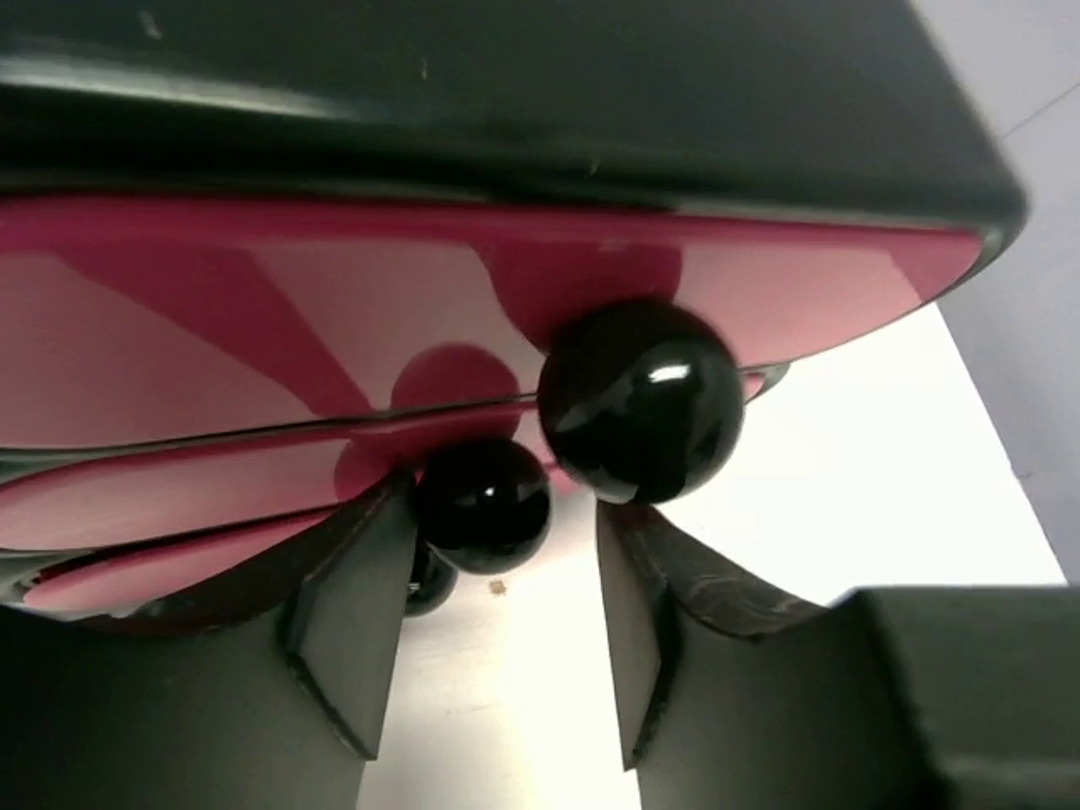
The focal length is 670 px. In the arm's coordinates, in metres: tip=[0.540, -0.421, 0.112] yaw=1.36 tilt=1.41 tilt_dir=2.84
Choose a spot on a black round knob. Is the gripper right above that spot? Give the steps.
Black round knob: at (638, 395)
Spot straight below the gripper: (503, 485)
Offset right in the image: about -0.012 m (measured parallel to the ground, though from here the point appears right of the landing spot)
Offset up in the image: about -0.012 m (measured parallel to the ground, though from here the point appears above the landing spot)
Image right, in the arm's axes = (cos(yaw), sin(yaw)) = (cos(1.36), sin(1.36)) = (0.209, 0.978)
Image up, in the arm's axes = (-sin(yaw), cos(yaw)) = (-0.978, 0.209)
Move = offset right * image right + offset up * image up = -0.012 * (0.209, 0.978) + (-0.012) * (-0.978, 0.209) = (0.009, -0.014) m
Target = tip + move = (0.540, -0.421) + (0.009, -0.014) = (0.549, -0.435) m
Length of the move = sqrt(0.009^2 + (-0.014)^2) = 0.017 m
Lined up (within 0.02 m)? 0.017 < 0.02, so yes
